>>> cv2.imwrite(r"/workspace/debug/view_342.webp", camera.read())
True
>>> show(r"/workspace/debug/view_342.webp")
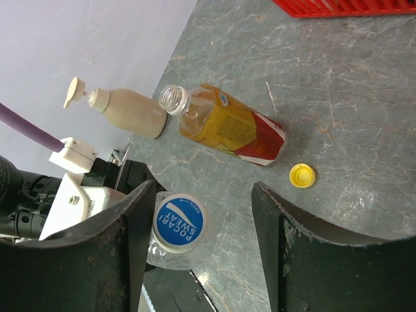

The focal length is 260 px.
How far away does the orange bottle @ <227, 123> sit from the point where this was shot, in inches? 11.3 inches
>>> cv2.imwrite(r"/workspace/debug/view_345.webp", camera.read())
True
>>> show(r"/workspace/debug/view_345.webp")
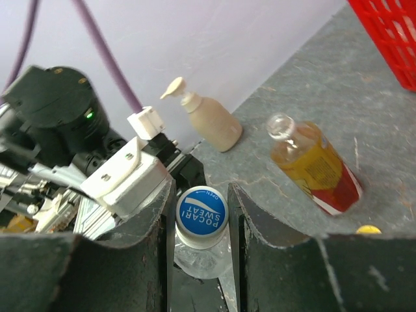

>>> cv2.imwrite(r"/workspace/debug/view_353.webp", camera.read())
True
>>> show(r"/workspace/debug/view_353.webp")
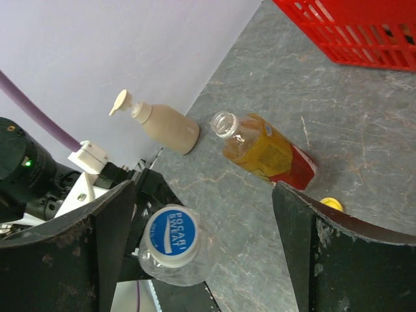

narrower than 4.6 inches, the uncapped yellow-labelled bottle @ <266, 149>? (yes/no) yes
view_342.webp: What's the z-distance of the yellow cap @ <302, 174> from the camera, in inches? 12.7 inches
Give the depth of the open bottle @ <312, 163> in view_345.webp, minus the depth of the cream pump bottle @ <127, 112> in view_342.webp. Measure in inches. -9.1 inches
